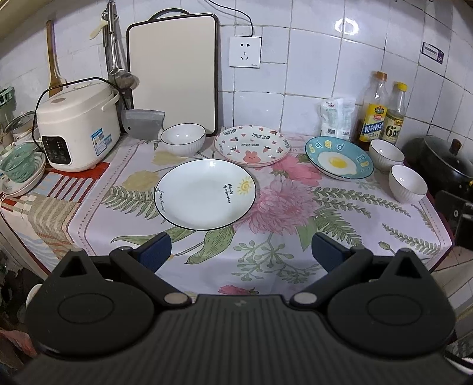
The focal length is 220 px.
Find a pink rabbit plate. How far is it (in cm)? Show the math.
Pixel: (252, 145)
Opposite edges: (214, 146), (290, 146)
Apparent span = 290 - 214 = 76 px
Real span ≈ 19.9 cm
Depth = focal length · real span / apparent span = 220 · 19.9 / 76 = 57.6 cm
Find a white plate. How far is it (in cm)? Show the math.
Pixel: (205, 194)
Opposite edges: (155, 203), (255, 186)
Apparent span = √((255 - 155)² + (203 - 186)²) = 101 px
Real span ≈ 20.2 cm
Depth = focal length · real span / apparent span = 220 · 20.2 / 101 = 44.0 cm
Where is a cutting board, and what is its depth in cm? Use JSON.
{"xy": [174, 74], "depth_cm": 55.3}
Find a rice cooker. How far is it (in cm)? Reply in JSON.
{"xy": [78, 124], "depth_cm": 42.8}
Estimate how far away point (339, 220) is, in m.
0.413
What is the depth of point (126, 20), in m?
0.462
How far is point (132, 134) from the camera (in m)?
0.638
